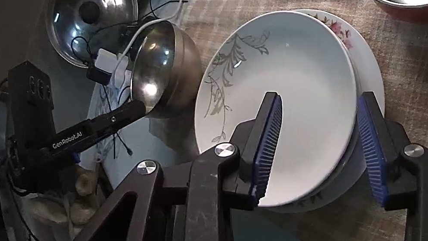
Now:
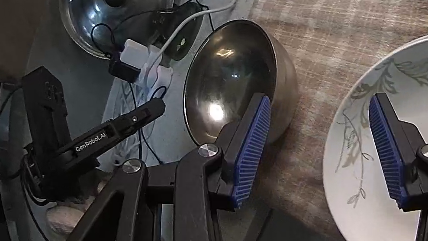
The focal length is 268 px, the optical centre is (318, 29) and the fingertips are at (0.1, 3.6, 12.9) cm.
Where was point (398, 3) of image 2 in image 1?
out of view
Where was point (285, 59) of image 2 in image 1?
[185, 45]
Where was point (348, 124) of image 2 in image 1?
[213, 83]
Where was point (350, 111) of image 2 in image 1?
[214, 74]
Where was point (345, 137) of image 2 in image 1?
[212, 93]
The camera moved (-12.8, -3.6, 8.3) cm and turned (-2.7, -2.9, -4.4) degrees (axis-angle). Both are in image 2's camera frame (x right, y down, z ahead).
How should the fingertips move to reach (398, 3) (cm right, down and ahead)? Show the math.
Match in image 1: out of view, so can't triangulate
Estimated depth ~ 26.4 cm
Right of the camera ~ 8.2 cm
Down from the camera ~ -2.7 cm
Offset = (right, down, depth) - fingertips = (8.2, -2.7, 26.4) - (0.1, 3.6, 12.9) = (8.1, -6.3, 13.5) cm
Would closing now pinch that exact spot? no
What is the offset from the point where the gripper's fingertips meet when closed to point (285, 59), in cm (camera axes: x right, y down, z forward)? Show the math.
Match in image 1: (185, 45)
Lens distortion: too large to triangulate
Estimated depth ~ 24.5 cm
Right of the camera = (x - centre x) * depth / focal length = (285 - 318) * 24.5 / 268 = -3.0 cm
Down from the camera = (y - centre y) * depth / focal length = (59 - 29) * 24.5 / 268 = 2.7 cm
Offset = (right, down, depth) - fingertips = (-3.0, 2.7, 24.5) - (0.1, 3.6, 12.9) = (-3.1, -0.9, 11.6) cm
Would closing now pinch that exact spot? no
